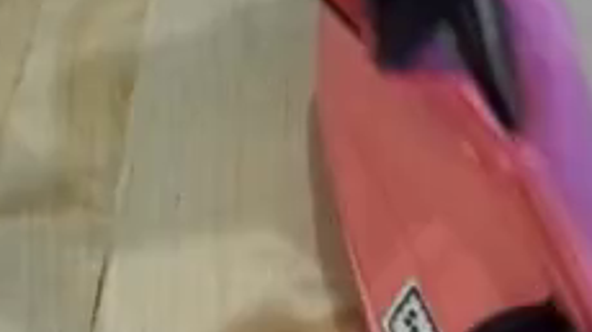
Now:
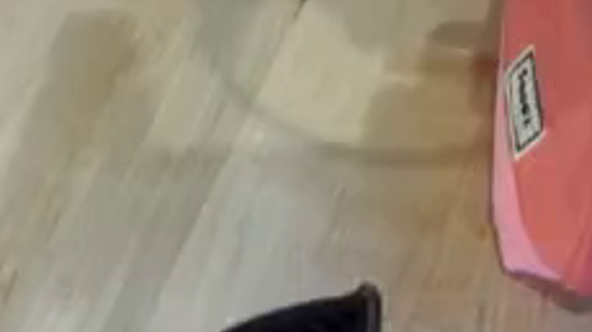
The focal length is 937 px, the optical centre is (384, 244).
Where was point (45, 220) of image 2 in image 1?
out of view
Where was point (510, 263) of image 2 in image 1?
out of view
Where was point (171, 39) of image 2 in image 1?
out of view
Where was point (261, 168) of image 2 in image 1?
out of view
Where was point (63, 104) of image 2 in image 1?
out of view
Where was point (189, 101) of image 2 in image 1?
out of view
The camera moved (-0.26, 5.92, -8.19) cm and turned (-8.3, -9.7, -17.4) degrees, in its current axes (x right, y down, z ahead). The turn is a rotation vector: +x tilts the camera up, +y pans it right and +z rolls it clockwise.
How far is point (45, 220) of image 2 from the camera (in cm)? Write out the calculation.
Match in image 1: out of view, so can't triangulate
Depth by eye ~ 36.3 cm
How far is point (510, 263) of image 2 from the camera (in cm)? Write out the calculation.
Match in image 1: out of view, so can't triangulate
Depth by eye ~ 34.5 cm
